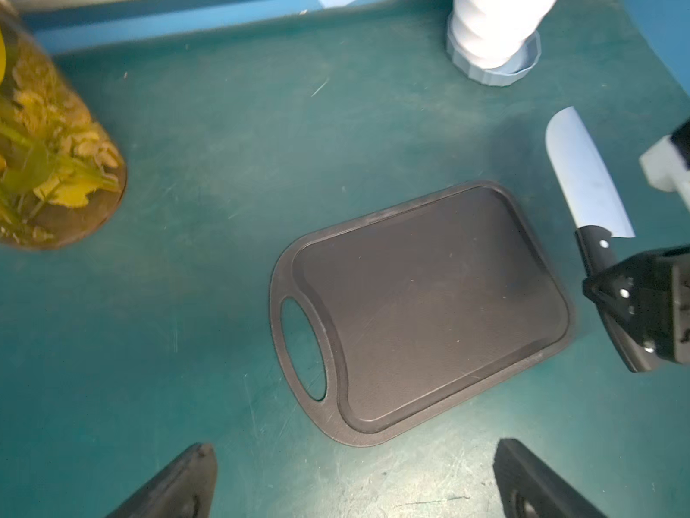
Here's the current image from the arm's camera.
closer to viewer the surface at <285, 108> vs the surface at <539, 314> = The surface at <539, 314>
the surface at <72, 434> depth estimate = 9.5 inches
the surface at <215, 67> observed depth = 14.3 inches
